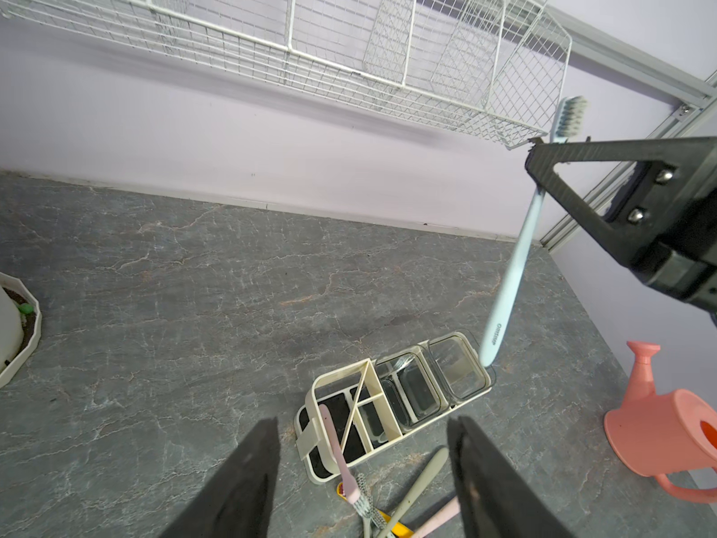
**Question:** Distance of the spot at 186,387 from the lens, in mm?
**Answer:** 362 mm

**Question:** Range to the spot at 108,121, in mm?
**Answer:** 447 mm

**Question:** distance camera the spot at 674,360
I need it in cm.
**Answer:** 59.4 cm

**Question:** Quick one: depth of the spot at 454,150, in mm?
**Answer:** 585 mm

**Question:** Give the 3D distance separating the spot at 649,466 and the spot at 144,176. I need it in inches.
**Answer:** 36.7 in

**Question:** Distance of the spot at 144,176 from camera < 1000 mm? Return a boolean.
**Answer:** true

